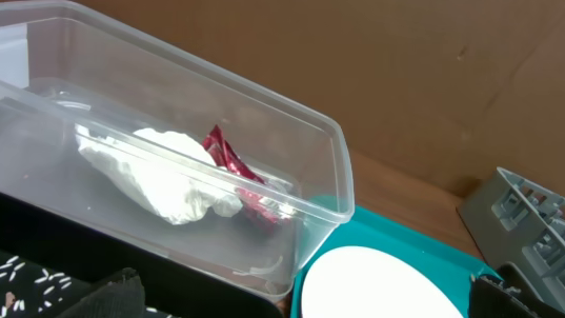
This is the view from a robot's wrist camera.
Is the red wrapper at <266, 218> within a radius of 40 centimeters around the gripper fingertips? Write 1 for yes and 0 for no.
1
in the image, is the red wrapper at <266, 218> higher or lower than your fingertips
higher
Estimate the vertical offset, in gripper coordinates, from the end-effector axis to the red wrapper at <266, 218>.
7.1 centimeters down
